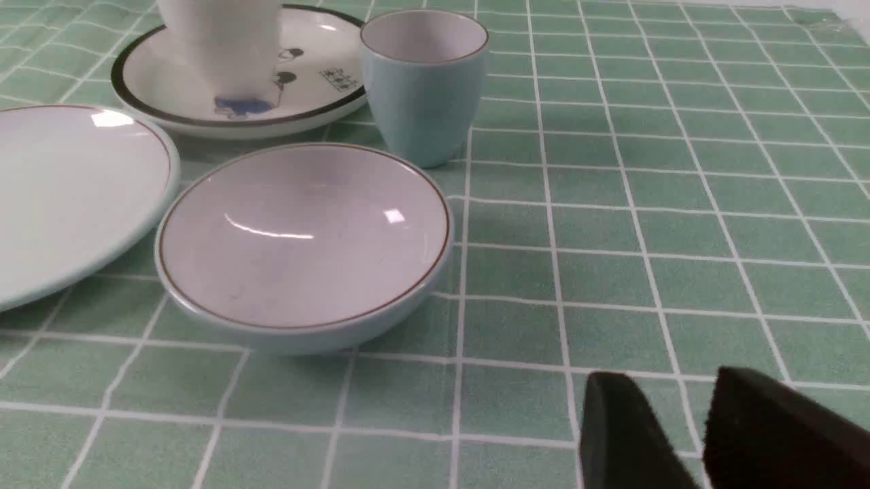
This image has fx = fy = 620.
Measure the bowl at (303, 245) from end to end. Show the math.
Physical size ≈ 12.6 cm
Edge pixels: (155, 249), (451, 249)
Size in pixels = 451 − 155 = 296 px
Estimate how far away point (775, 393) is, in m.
0.098
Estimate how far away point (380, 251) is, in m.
0.317
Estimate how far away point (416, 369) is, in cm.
27.4
